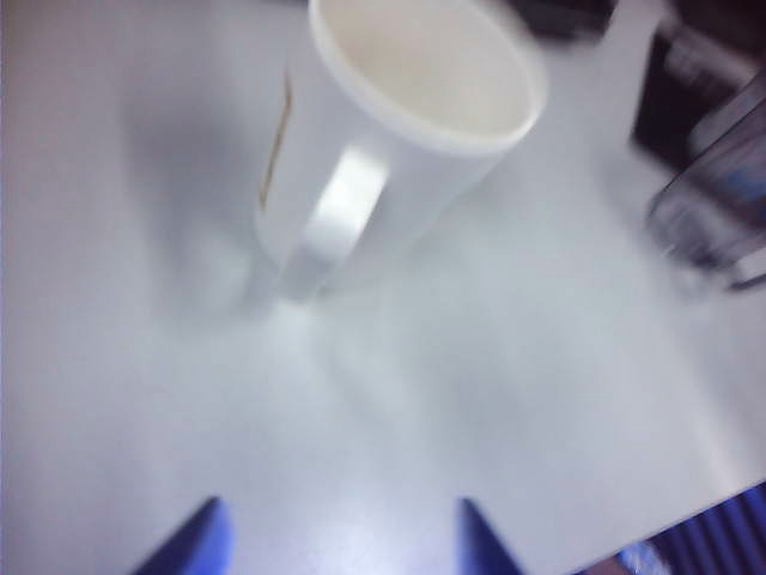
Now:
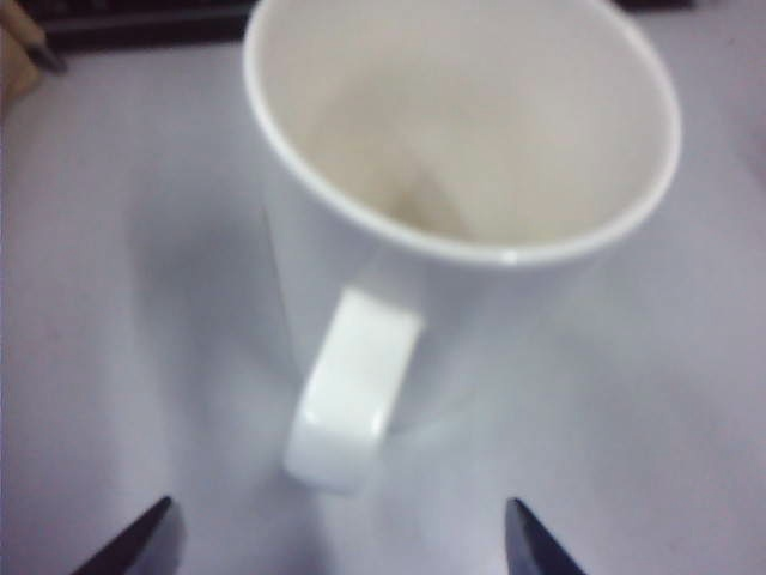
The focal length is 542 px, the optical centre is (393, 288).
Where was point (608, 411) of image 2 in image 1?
[469, 312]
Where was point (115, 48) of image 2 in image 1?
out of view
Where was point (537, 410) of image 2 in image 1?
[424, 303]
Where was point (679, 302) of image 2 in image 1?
[526, 252]
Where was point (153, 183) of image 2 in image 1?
[148, 79]
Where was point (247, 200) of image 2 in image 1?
[225, 111]
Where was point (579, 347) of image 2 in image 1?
[457, 268]
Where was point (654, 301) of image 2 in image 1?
[510, 248]
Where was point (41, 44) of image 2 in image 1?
out of view
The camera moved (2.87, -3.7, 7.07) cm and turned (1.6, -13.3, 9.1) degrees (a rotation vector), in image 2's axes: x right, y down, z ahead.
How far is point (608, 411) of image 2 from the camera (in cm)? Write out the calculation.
Same point in image 1: (469, 312)
Lens distortion: small
With the camera's turn undone = (469, 312) rotated by (-1.6, 13.3, -9.1) degrees = (608, 306)
Shift in y = 306 − 411 = -105 px
Pixels from centre = 306 − 288 = 18 px
Depth = (focal length × move down − pixels from centre × move ahead) / shift = (542 × (-3.7) − 18 × 7.07) / (-105) = (-2005.4 − 127.26) / (-105) = -2132.66 / (-105) = 20.3 cm
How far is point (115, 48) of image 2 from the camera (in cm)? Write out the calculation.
Same point in image 1: out of view, so can't triangulate
Estimated depth ≈ 25.5 cm
